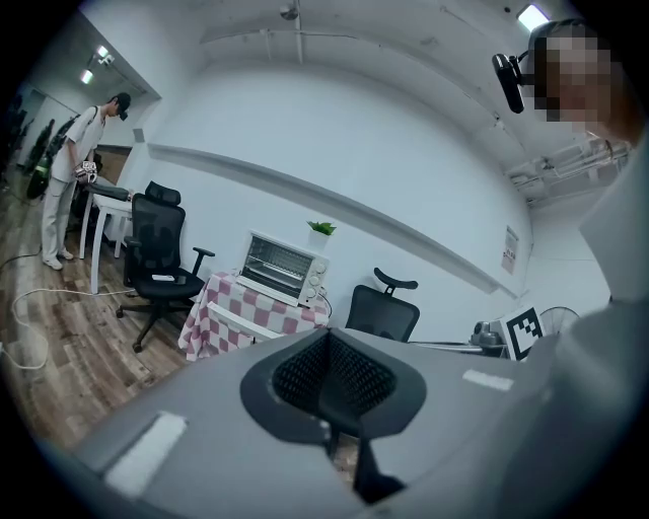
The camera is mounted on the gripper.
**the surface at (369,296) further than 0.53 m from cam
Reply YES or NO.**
YES

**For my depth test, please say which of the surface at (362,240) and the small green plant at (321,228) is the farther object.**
the surface at (362,240)

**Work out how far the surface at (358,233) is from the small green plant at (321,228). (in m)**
0.65 m

